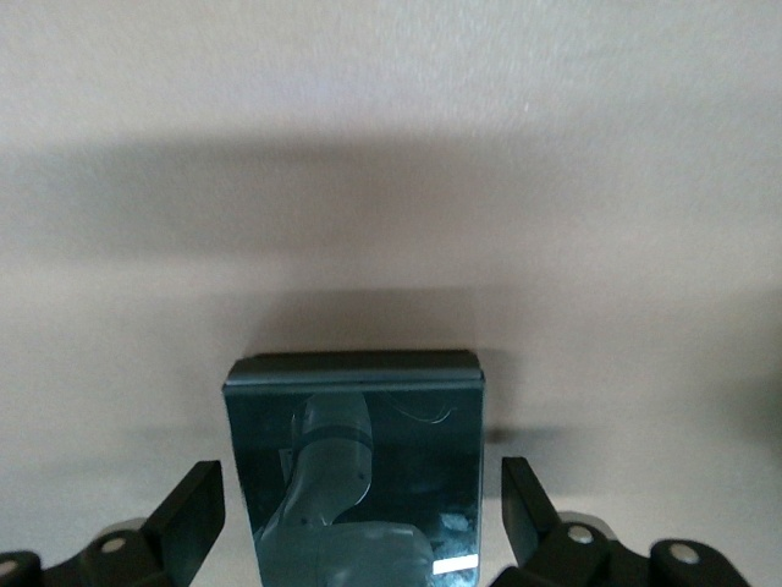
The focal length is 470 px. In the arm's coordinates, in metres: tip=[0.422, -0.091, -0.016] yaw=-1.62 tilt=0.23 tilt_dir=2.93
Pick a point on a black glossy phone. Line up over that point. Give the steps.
Black glossy phone: at (354, 477)
Going straight down, the gripper lands at: (362, 467)
Offset right in the image ~ 0.001 m
Offset up in the image ~ 0.020 m, after correcting for the viewing angle (in raw pixels, the point is below the landing spot)
Image right, in the arm's axes = (cos(yaw), sin(yaw)) = (cos(-1.62), sin(-1.62)) = (-0.049, -0.999)
Image up, in the arm's axes = (-sin(yaw), cos(yaw)) = (0.999, -0.049)
Move = offset right * image right + offset up * image up = 0.001 * (-0.049, -0.999) + 0.020 * (0.999, -0.049) = (0.020, -0.002) m
New position = tip + move = (0.422, -0.091) + (0.020, -0.002) = (0.442, -0.093) m
Distance to move = sqrt(0.020**2 + (-0.002)**2) = 0.02010 m
Already lined up (within 0.02 m)? 0.02010 >= 0.02, so no
